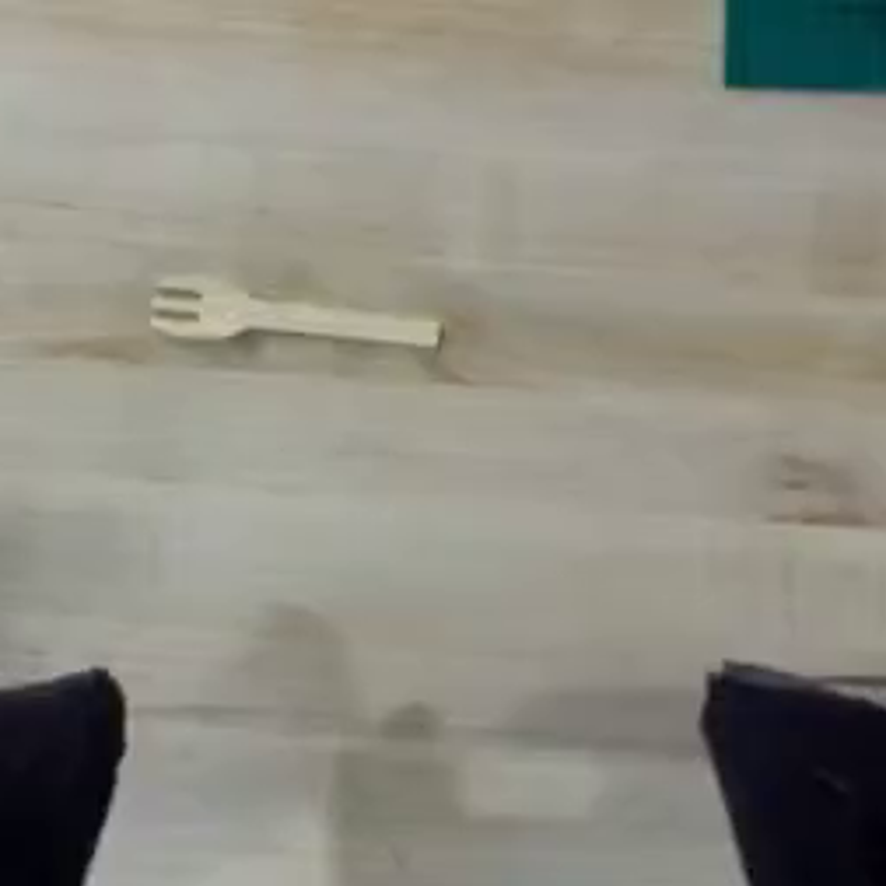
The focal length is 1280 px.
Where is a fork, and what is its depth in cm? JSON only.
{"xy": [204, 309], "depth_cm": 49.8}
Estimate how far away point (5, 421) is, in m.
0.498
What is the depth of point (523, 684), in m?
0.487
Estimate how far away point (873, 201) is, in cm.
51.1
